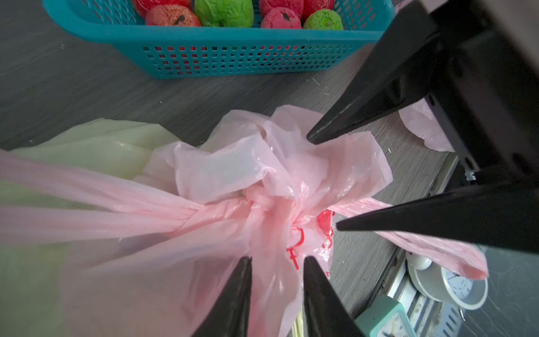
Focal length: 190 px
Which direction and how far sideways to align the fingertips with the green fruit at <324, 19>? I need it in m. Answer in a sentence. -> The left-right offset of the green fruit at <324, 19> with respect to the end effector is 0.074m right.
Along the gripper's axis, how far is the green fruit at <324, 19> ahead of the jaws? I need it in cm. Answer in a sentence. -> For the fingertips to be even with the green fruit at <324, 19>, the arm must advance 26.2cm.
